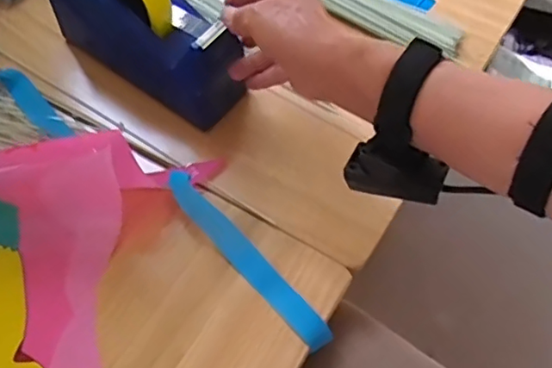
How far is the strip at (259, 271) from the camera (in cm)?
49.3
